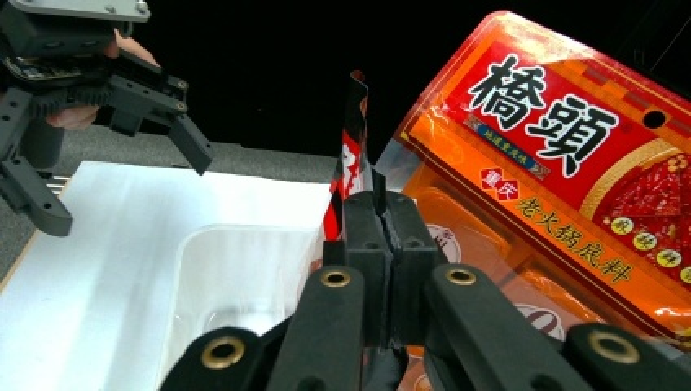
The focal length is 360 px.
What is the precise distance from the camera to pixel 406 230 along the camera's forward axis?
3.46 inches

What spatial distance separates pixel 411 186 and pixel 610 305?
0.377 ft

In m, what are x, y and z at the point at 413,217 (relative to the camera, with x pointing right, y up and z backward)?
(0.018, -0.006, -0.095)

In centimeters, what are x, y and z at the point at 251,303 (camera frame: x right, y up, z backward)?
(-7.6, -8.9, -28.9)

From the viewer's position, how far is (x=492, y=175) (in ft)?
0.60

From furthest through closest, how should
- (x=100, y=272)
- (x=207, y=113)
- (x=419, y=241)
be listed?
(x=207, y=113)
(x=100, y=272)
(x=419, y=241)

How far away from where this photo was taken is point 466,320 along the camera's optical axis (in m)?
0.06

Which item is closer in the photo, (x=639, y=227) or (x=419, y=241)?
(x=419, y=241)

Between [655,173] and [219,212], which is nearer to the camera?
[655,173]

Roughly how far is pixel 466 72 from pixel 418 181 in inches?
2.50

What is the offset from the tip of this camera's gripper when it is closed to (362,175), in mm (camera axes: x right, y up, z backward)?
(-2, 14, -17)

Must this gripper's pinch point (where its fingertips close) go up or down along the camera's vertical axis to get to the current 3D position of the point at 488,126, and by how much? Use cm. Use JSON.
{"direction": "up", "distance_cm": 4.2}

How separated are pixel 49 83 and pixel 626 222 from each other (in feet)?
1.02

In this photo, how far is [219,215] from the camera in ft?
1.17

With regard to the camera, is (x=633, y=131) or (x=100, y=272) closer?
(x=633, y=131)

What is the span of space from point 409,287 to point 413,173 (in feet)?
0.43

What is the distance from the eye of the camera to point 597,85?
162mm

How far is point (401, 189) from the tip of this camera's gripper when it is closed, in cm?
10.2

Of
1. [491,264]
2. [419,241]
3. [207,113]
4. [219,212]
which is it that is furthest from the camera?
[207,113]

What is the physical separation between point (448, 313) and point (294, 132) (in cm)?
117.5

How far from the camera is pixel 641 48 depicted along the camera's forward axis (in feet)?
3.37

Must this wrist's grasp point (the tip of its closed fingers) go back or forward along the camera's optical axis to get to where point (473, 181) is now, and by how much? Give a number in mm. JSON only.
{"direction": "forward", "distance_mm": 75}

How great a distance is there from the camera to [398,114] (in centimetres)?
119.5

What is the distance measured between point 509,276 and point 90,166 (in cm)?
39.7

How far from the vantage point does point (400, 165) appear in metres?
0.21

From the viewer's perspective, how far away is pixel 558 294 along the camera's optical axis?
0.18 m

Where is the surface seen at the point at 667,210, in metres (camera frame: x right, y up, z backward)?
(0.145, -0.007, -0.158)
